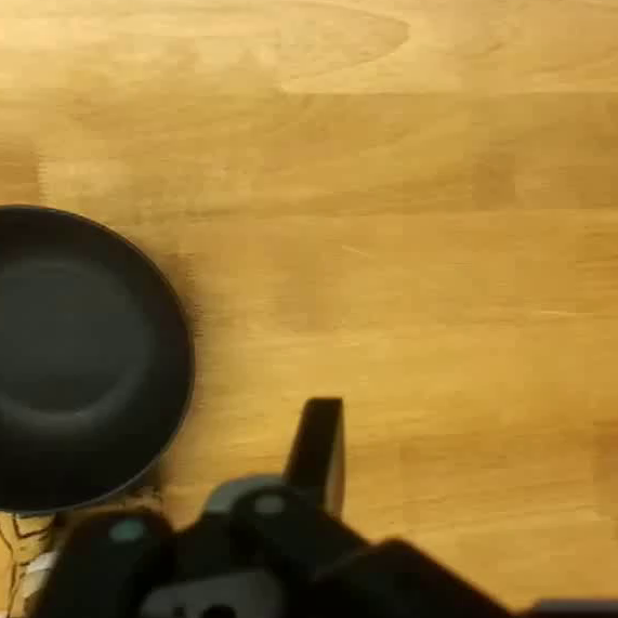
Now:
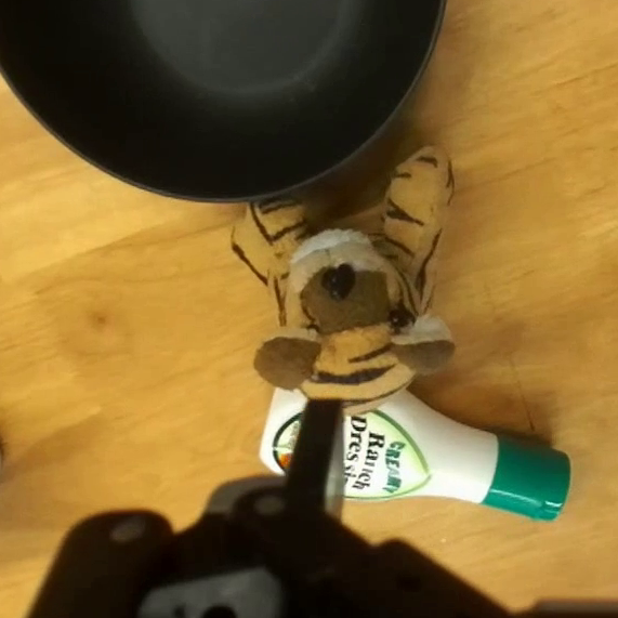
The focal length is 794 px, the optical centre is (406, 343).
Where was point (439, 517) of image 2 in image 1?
out of view
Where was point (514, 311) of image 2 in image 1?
hidden
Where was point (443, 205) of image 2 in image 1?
hidden
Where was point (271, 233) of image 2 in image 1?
[22, 530]
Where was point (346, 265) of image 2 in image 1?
hidden
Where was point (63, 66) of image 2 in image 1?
out of view
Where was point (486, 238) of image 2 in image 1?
hidden
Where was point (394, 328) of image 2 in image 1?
out of view
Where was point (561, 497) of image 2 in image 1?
out of view
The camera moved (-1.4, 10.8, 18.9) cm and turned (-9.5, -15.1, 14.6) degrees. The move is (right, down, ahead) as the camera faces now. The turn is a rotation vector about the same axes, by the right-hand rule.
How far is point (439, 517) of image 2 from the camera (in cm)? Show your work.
Match in image 1: out of view, so can't triangulate
Depth ≈ 42.4 cm
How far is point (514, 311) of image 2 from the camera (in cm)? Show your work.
Match in image 1: hidden, so can't triangulate
Depth ≈ 38.7 cm
